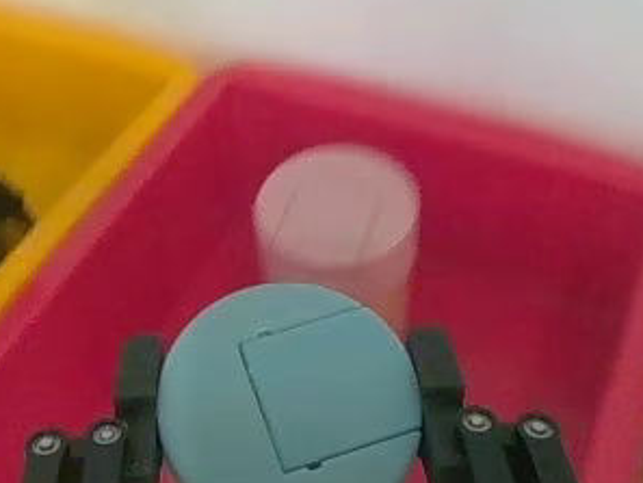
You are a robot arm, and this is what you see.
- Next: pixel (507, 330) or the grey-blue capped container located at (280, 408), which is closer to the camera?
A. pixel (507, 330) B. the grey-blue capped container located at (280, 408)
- B.
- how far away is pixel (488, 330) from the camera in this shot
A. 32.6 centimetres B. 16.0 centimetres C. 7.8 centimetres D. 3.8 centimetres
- A.
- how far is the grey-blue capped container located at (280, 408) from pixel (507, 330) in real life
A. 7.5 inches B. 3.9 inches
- A.
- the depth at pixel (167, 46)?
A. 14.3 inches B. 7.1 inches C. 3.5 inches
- A.
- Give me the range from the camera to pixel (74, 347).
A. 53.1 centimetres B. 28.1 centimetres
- B.
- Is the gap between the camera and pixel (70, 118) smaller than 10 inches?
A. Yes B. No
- B.
